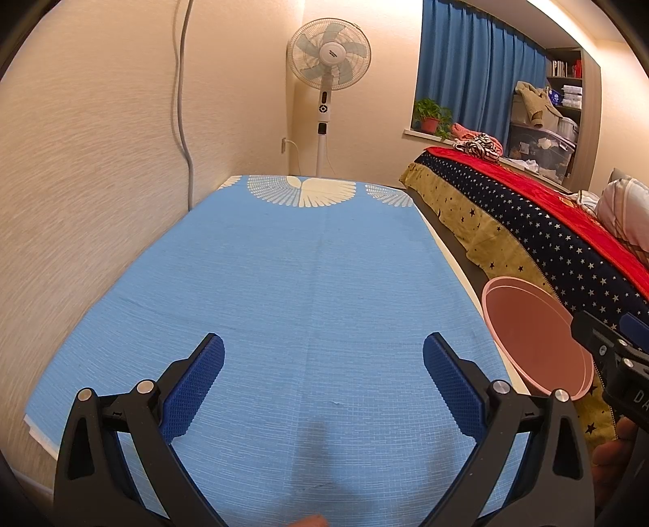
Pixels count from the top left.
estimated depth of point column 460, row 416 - 0.068 meters.
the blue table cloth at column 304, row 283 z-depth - 0.290 meters.
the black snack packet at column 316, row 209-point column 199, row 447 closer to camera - Black snack packet not visible.
